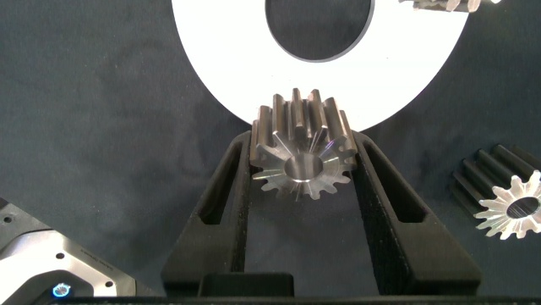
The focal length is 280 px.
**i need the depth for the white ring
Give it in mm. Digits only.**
137

